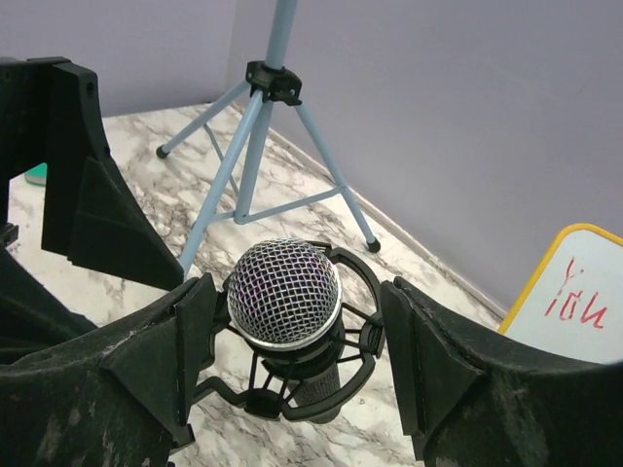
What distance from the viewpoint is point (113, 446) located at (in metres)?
0.077

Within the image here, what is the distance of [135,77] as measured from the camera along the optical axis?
73.0 centimetres

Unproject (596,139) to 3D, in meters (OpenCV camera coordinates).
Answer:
(0.346, -0.119, 0.463)

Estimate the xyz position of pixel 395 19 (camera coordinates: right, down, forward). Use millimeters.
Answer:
(124, -332, 579)

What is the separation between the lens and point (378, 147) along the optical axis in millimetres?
683

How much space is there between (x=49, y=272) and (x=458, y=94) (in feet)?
1.925

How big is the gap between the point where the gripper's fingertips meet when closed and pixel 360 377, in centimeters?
6.5

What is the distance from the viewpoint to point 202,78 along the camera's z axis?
844mm

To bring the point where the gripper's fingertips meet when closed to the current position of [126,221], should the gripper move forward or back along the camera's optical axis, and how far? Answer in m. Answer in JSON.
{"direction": "forward", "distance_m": 0.049}

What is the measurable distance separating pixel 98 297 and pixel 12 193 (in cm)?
21.4

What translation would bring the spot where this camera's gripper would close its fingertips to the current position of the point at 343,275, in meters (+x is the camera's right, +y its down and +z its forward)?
(0.048, 0.039, 0.419)

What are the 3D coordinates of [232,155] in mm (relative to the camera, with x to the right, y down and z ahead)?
(-82, -81, 381)

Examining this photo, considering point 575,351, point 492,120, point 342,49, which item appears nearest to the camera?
point 575,351

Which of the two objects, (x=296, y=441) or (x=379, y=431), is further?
(x=379, y=431)

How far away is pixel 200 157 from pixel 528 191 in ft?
1.747

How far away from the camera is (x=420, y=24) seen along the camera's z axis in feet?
1.833

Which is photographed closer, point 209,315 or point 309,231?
point 209,315

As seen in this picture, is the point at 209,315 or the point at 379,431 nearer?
the point at 209,315

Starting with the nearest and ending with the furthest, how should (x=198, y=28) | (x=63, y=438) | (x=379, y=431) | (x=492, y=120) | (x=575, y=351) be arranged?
1. (x=63, y=438)
2. (x=575, y=351)
3. (x=379, y=431)
4. (x=492, y=120)
5. (x=198, y=28)

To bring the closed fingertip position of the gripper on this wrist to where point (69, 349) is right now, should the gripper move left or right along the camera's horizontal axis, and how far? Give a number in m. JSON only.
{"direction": "left", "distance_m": 0.046}

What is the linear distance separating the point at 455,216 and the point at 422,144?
130 millimetres

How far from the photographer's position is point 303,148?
2.621 ft

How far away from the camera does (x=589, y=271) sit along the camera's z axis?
1.186 ft

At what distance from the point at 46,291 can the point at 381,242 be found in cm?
56.0

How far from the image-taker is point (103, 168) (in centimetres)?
18.7

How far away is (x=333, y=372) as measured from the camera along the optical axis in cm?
19.1

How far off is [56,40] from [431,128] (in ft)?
2.009
